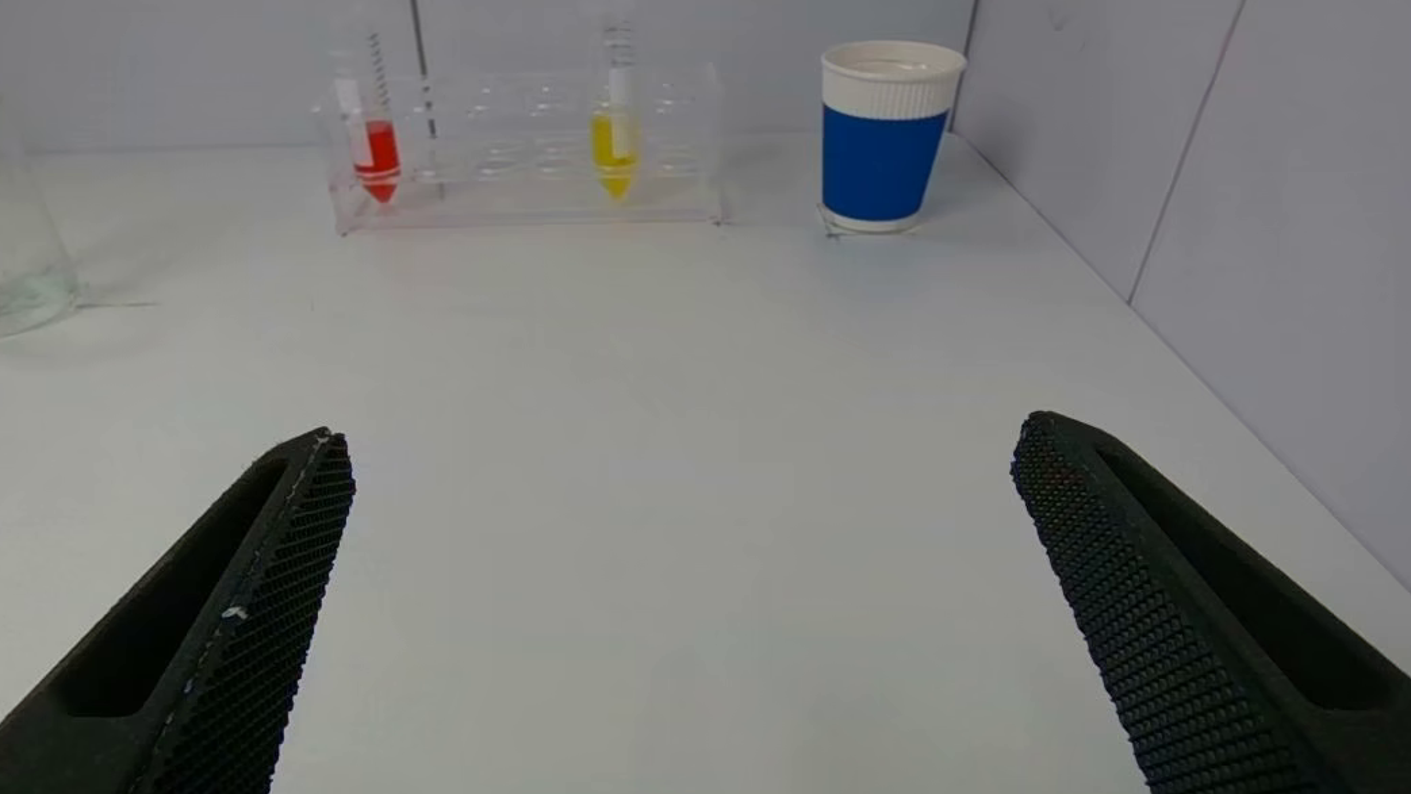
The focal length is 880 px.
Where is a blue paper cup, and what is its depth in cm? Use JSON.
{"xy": [888, 76], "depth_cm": 45.6}
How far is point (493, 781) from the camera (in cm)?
23.9
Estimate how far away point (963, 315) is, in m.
0.439
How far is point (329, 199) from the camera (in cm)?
58.5
